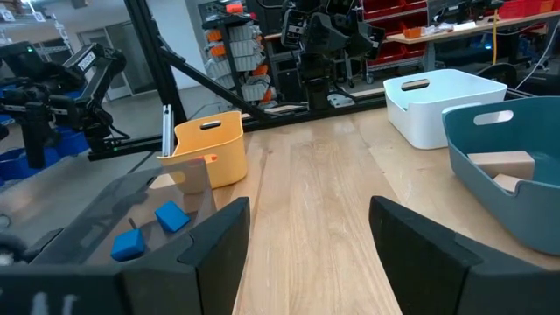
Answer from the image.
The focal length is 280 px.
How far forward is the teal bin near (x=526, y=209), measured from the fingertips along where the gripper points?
10.5 cm

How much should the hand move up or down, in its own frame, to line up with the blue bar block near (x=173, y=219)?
15.5 cm down

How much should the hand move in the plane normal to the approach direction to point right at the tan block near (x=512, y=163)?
24.6 cm right; 5.9 cm down

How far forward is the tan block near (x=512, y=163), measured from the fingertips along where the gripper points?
19.3 cm

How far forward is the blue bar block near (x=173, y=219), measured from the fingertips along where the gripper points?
23.1 cm

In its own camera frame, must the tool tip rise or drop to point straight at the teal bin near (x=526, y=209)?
down

